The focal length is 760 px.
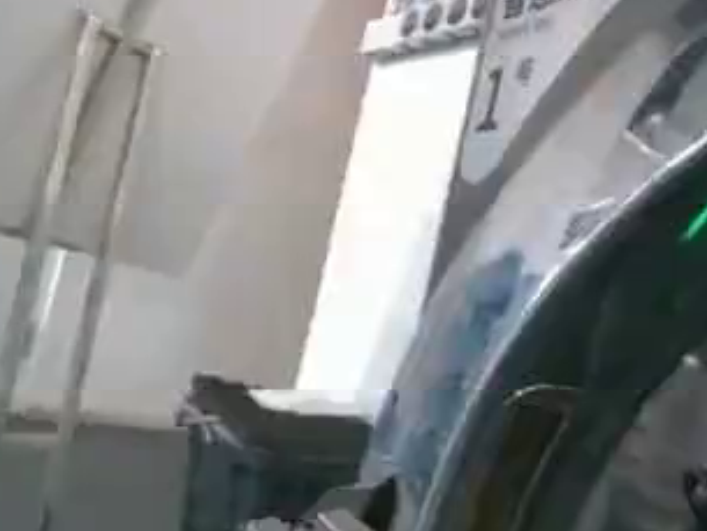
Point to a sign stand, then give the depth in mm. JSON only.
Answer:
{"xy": [63, 219], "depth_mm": 1448}

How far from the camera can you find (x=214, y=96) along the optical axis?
155.1 cm

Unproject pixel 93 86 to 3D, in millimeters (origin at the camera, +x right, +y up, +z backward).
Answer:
(-421, 295, -1389)

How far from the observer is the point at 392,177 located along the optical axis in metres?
1.858

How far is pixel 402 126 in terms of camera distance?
1878 millimetres

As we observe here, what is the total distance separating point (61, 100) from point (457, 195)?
1.141 m

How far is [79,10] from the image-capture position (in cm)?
131.8

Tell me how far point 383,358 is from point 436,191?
394 mm

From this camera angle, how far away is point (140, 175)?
152.0cm

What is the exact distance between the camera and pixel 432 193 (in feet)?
5.638

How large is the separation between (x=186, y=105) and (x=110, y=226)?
10.34 inches

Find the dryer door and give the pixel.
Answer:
[527, 337]

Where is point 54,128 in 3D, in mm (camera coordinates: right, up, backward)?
(-475, 220, -1365)

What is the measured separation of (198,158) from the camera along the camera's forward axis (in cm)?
158.8

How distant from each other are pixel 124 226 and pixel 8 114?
0.982 feet

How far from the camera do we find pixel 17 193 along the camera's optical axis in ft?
4.489
